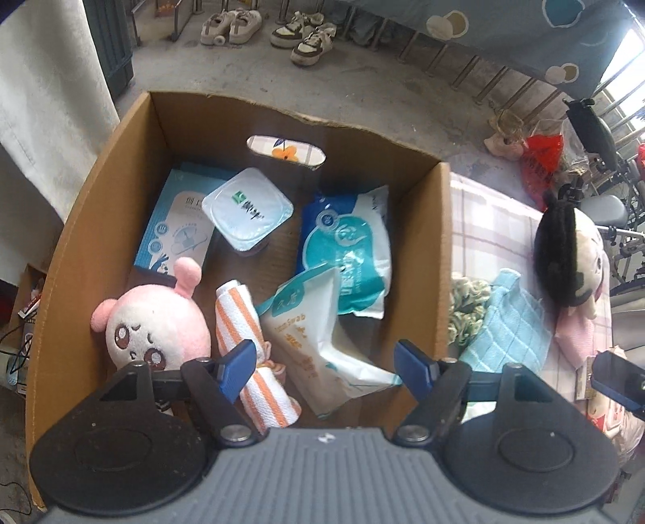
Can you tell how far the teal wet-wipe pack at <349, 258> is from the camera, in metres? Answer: Around 0.274 m.
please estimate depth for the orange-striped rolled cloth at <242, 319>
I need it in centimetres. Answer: It's 23.7 cm away.
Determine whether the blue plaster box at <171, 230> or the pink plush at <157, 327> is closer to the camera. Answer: The pink plush is closer.
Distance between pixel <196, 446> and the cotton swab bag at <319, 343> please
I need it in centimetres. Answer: Approximately 16.7 cm.
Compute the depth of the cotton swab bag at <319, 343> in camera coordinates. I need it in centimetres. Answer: Close to 21.8 cm.
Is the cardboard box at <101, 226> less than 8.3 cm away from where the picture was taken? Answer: no
